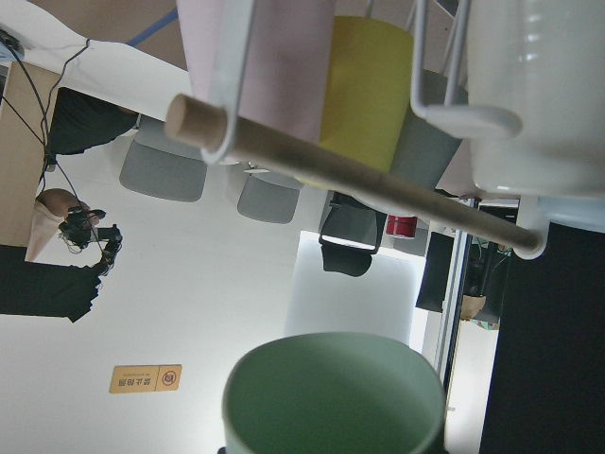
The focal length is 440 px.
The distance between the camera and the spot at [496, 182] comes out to 18.0 centimetres.
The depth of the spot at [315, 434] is 16.0 centimetres.
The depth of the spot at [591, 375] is 86.8 centimetres.
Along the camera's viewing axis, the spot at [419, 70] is 12.7 centimetres out.
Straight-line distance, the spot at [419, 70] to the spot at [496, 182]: 7.5 centimetres.
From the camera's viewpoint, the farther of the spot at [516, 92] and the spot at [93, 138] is the spot at [93, 138].
